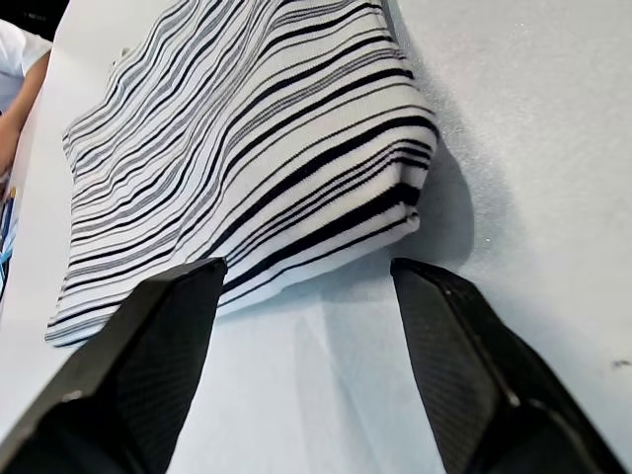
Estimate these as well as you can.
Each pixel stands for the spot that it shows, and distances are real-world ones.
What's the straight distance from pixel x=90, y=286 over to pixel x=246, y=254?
It's about 173 mm.
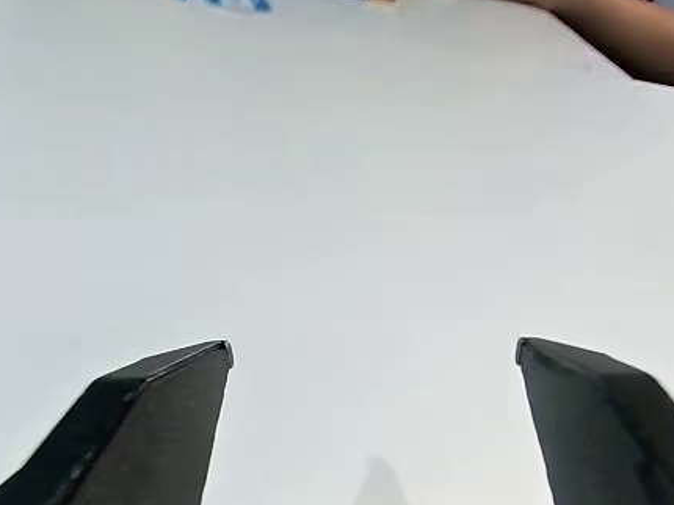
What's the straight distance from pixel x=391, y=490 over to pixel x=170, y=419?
It's about 74 mm.
